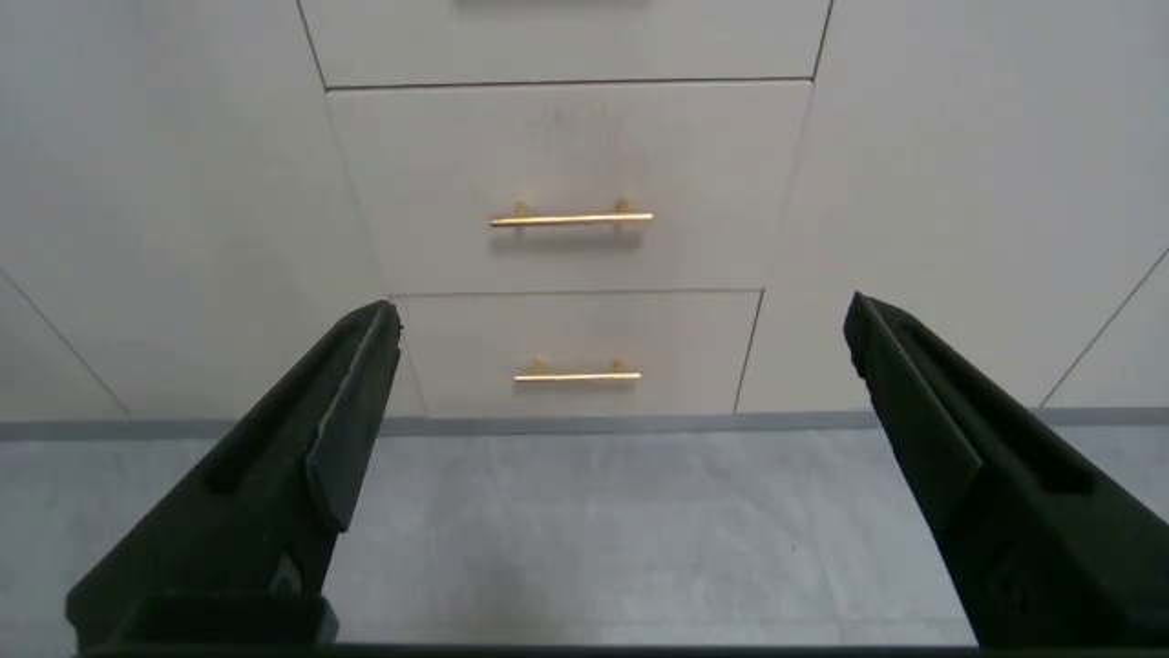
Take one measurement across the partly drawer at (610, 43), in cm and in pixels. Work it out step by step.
True size ~ 40.9 cm
Opposite edges: (315, 43), (819, 43)
Size in the image = 819 - 315 = 504 px
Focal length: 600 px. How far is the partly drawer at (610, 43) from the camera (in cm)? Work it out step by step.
Depth = focal length * true size / size in the image = 600 * 40.9 / 504 = 48.7 cm
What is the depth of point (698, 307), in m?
0.706
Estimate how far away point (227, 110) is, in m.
0.514
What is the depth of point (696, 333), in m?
0.737
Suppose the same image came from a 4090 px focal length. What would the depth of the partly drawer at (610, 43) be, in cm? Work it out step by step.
Depth = focal length * true size / size in the image = 4090 * 40.9 / 504 = 331.9 cm
